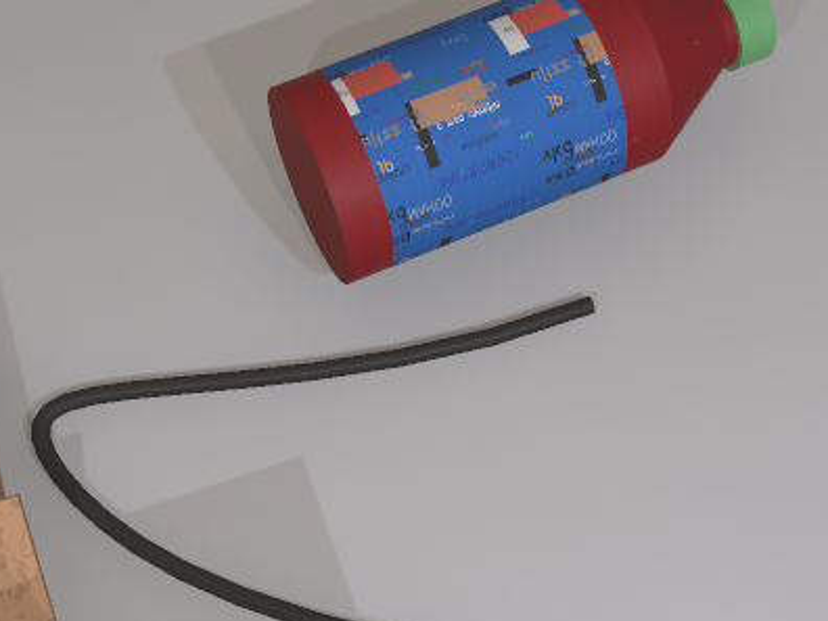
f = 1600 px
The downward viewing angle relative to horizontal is 63°.
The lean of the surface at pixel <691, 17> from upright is 55°.
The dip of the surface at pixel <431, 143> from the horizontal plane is 33°.
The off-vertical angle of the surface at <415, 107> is 78°.
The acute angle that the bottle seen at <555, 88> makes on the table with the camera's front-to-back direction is 66°.
